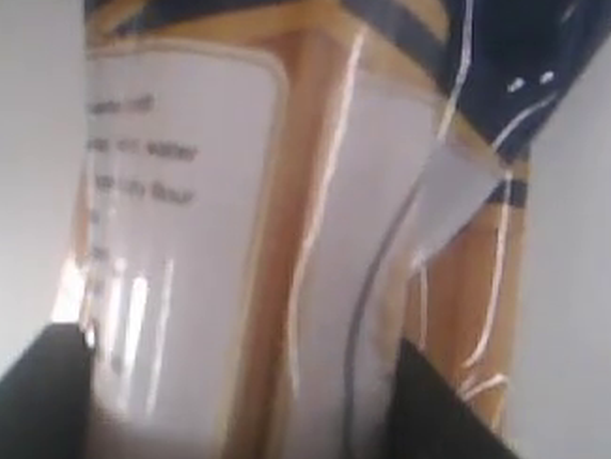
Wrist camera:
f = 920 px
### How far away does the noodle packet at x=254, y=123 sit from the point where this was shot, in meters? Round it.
0.09 m

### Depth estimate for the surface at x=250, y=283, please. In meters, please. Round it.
0.09 m

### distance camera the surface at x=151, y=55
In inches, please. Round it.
3 in

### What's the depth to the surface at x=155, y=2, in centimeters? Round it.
9 cm

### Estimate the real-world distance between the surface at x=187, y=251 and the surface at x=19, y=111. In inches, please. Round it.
2 in

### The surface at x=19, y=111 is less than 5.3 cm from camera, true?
Nope

